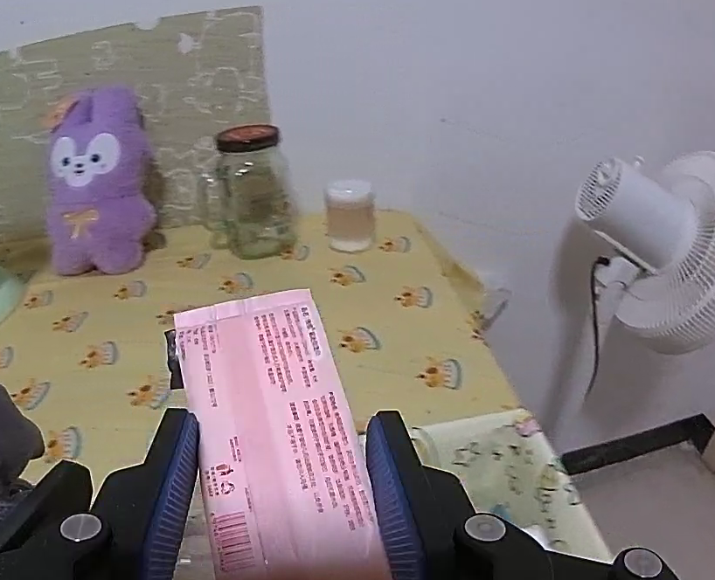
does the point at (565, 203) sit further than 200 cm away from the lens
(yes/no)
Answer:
no
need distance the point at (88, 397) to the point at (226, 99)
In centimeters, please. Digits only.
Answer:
40.1
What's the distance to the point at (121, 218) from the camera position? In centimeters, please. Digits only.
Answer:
56.0
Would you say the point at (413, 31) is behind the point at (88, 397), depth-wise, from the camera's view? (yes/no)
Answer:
yes
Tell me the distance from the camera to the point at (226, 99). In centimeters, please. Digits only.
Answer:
62.3
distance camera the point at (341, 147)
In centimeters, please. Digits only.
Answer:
68.2
